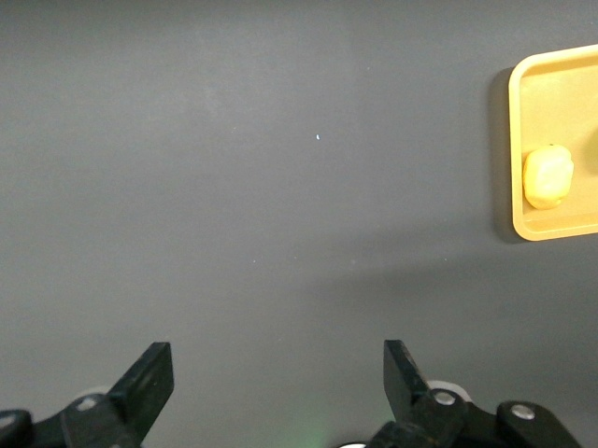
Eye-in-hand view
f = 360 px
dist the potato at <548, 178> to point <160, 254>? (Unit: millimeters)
Approx. 592 millimeters.
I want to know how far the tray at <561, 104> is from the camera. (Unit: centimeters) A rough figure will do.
Approx. 52 centimeters.
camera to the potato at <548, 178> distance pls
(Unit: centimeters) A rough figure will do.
Approx. 50 centimeters.
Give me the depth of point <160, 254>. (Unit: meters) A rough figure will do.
Approx. 0.59 meters.
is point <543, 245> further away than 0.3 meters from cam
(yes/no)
Yes.
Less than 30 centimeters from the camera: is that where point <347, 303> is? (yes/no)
No.
